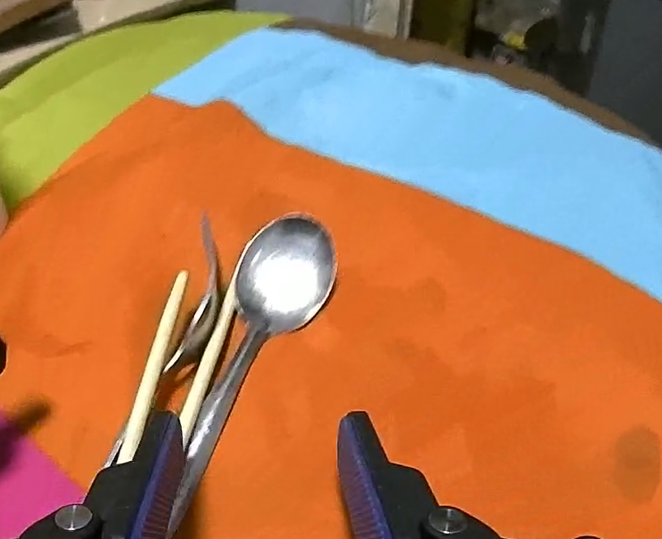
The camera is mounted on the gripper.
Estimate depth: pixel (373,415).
The estimated depth of pixel (373,415) from the camera is 5.9 inches.
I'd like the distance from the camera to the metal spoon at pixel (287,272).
Measured from the camera, the metal spoon at pixel (287,272) is 6.9 inches away.
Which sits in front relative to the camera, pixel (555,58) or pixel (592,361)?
Of the two, pixel (555,58) and pixel (592,361), the one nearest the camera is pixel (592,361).
